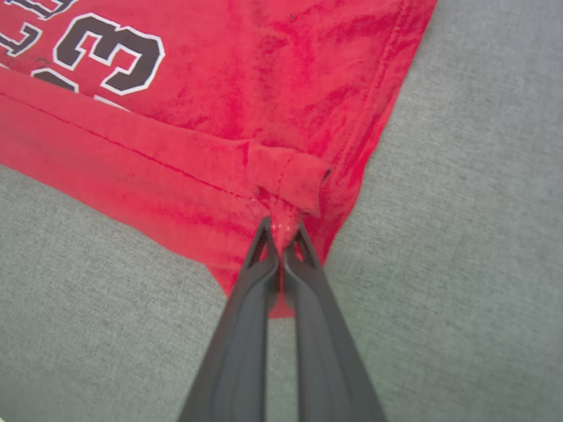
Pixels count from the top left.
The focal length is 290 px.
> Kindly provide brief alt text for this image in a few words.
Red garment at the gripper's fingertips
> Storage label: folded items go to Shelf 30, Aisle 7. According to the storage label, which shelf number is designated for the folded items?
The folded items are designated for Shelf 30.
> What's the distance from my viewpoint to the point at (288, 330) (inches)?
5.5
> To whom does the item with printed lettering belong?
The owner cannot be determined from the photo.
> How far does the camera sit from the point at (152, 172) (inches)?
5.4
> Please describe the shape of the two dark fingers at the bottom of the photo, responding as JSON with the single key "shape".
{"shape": "long and tapered"}
